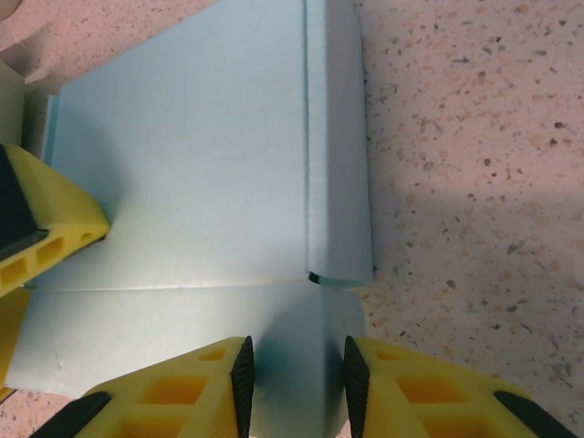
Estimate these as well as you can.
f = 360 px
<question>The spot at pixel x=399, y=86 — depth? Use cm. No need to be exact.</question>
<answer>~13 cm.</answer>
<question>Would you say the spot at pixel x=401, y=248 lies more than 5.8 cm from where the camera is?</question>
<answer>Yes.</answer>
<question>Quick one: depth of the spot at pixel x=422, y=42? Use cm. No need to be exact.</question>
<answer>~13 cm.</answer>
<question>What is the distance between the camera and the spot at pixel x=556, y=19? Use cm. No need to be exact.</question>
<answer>~11 cm.</answer>
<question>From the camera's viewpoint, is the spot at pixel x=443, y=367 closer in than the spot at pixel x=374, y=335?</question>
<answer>Yes.</answer>
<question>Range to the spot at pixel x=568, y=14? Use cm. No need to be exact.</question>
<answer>~11 cm.</answer>
